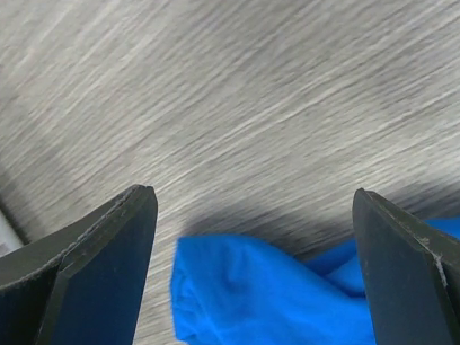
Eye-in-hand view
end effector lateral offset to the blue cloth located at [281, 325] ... right 0.012 metres
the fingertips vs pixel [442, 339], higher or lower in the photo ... higher
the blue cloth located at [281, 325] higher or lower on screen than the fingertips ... lower
